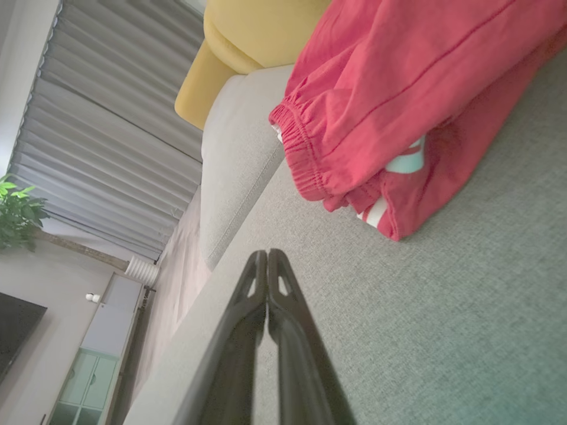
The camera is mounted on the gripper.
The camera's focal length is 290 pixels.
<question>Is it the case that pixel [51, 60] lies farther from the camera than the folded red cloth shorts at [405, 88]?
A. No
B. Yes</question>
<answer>B. Yes</answer>
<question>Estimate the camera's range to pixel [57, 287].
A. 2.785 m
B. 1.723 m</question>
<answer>A. 2.785 m</answer>
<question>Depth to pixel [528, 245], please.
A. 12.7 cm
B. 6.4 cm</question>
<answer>A. 12.7 cm</answer>
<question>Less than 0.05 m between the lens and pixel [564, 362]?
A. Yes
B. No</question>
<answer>B. No</answer>
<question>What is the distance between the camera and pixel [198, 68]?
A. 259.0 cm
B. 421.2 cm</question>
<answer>A. 259.0 cm</answer>
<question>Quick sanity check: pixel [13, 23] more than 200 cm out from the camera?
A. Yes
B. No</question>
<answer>A. Yes</answer>
